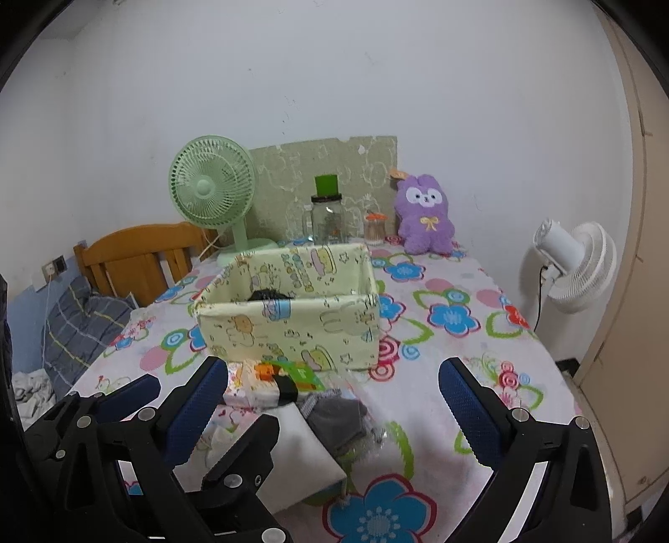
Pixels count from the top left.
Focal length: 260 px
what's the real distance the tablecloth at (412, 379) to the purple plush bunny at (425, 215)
approximately 41.1 centimeters
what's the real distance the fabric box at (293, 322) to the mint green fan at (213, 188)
approximately 38.4 centimeters
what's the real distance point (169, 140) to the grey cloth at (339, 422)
approximately 89.9 centimeters
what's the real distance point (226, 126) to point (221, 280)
approximately 56.1 centimeters
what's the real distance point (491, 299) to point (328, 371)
approximately 29.7 centimeters
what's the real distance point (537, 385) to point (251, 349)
approximately 33.0 centimeters
